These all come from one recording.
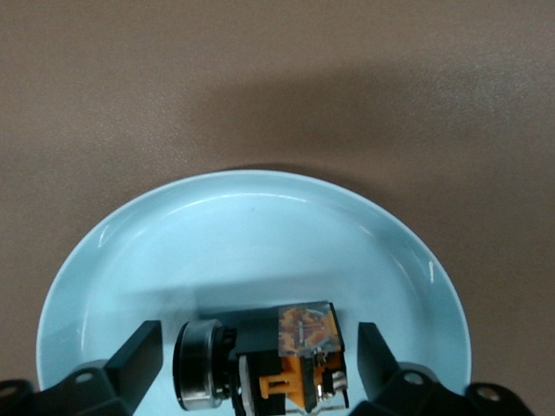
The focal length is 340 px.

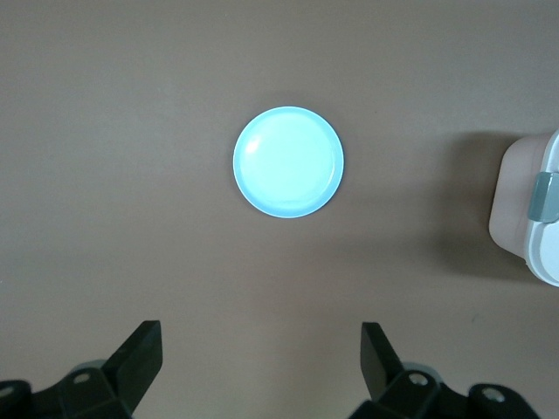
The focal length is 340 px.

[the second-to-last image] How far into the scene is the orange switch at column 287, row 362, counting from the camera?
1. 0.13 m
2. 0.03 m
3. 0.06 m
1

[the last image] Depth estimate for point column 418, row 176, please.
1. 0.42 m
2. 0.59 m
2

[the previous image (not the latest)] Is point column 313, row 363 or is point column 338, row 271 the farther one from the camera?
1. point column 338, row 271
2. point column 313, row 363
1

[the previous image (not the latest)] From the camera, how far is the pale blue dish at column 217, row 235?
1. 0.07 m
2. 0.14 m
2

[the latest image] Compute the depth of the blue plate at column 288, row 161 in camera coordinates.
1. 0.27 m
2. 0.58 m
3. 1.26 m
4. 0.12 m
2

